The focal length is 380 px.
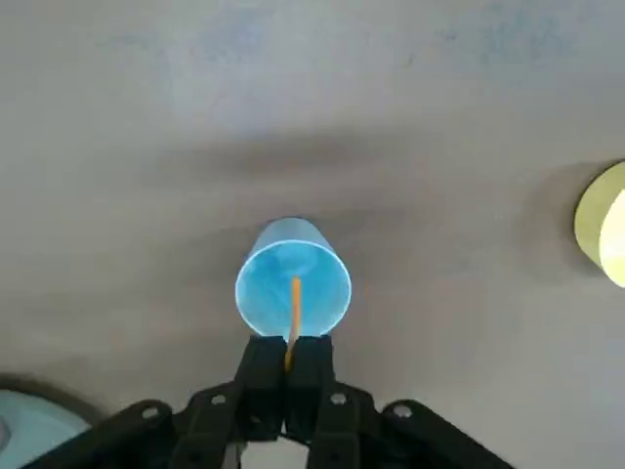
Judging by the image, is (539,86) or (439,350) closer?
(539,86)

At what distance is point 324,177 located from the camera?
307mm

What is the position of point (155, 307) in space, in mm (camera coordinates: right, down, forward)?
(-141, 61, 332)

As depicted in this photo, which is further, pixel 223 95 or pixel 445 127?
pixel 445 127

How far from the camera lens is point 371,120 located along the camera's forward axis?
29.5 cm

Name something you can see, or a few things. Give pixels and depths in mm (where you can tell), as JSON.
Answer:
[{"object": "orange stick", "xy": [295, 318]}, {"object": "blue IKEA cup", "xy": [269, 290], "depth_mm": 305}]

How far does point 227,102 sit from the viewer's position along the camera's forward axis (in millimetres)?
281

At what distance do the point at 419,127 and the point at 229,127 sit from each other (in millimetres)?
148

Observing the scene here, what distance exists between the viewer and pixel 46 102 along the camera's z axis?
0.883 feet

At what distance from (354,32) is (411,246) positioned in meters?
0.178

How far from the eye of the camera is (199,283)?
328 mm

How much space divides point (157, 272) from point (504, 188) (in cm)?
30.6

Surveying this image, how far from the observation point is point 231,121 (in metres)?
0.285

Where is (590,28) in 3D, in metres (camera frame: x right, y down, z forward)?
(0.210, -0.160, 0.287)

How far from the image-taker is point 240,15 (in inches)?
10.32

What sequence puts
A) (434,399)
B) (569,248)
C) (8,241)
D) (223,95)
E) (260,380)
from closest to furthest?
(260,380) < (223,95) < (8,241) < (569,248) < (434,399)

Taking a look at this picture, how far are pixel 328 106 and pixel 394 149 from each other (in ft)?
0.206

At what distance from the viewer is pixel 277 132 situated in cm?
29.1
